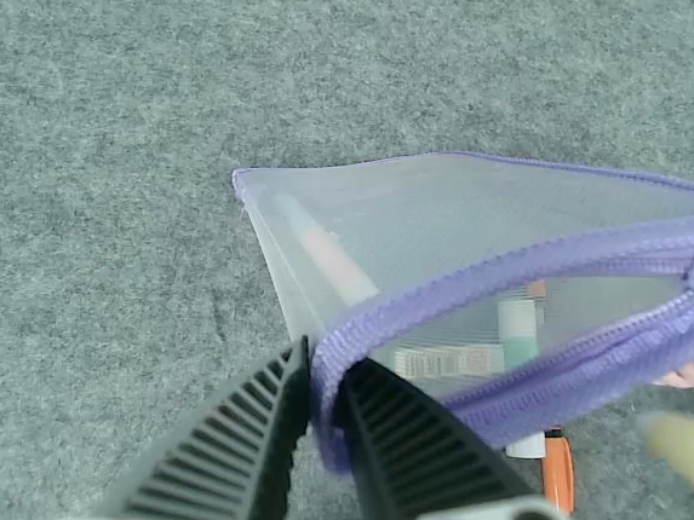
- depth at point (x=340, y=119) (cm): 31.6
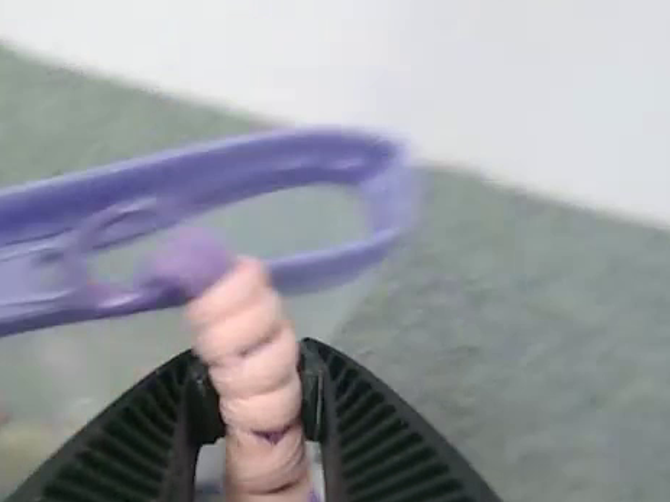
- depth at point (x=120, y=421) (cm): 9.9
